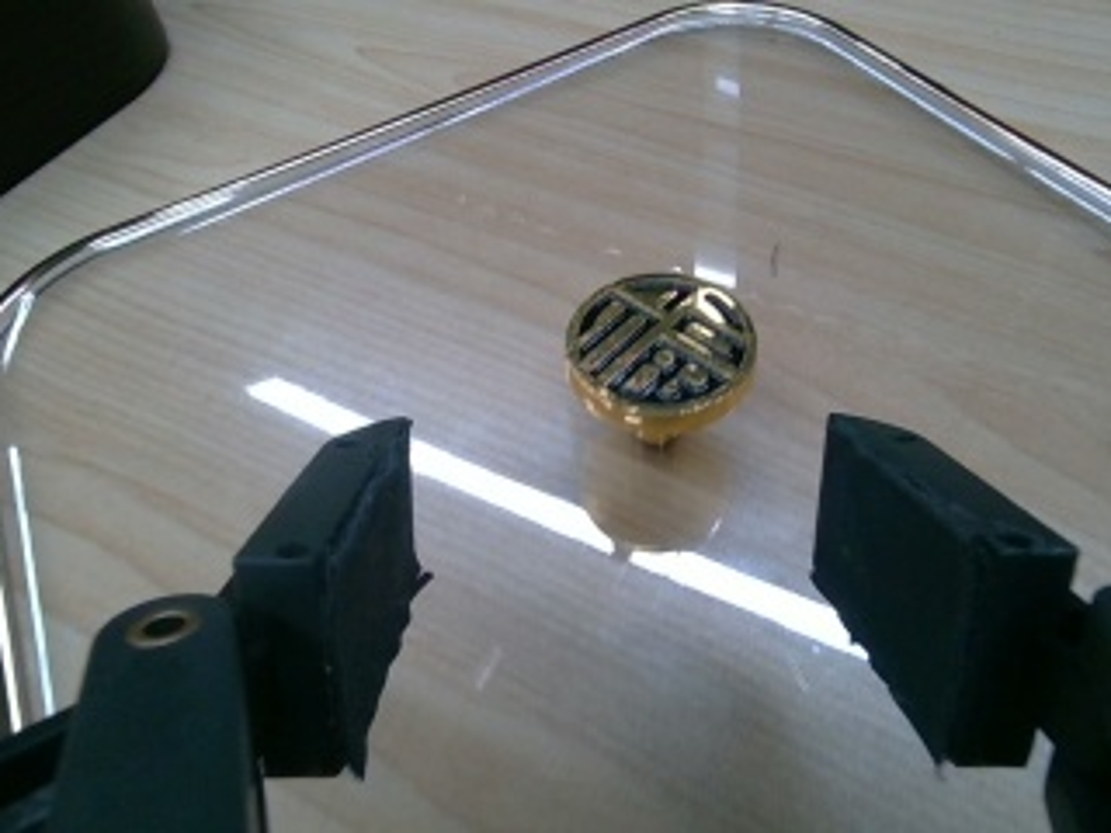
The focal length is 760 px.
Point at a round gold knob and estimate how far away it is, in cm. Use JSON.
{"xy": [661, 334], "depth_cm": 13.0}
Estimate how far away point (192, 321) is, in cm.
17.9
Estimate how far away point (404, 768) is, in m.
0.120
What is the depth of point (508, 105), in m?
0.221
